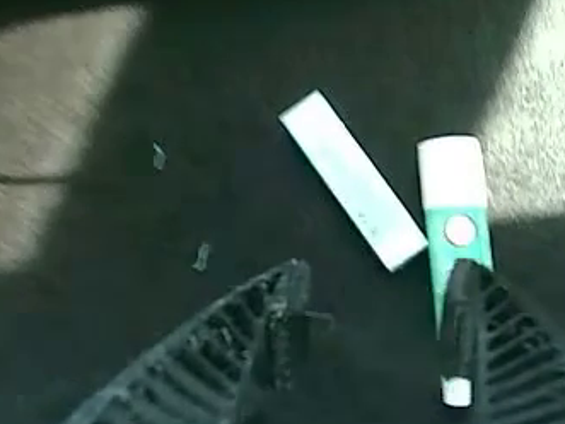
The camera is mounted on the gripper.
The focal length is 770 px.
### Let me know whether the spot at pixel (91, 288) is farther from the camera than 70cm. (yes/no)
no

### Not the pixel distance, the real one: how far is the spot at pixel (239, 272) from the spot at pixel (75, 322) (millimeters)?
roughly 64mm

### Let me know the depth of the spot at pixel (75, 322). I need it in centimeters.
The depth is 29.5cm.

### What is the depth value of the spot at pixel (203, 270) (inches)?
Roughly 11.2in from the viewpoint.

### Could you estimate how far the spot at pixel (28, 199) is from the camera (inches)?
I'd say 12.1in.

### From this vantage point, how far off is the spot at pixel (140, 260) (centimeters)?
It's about 29.2cm away.

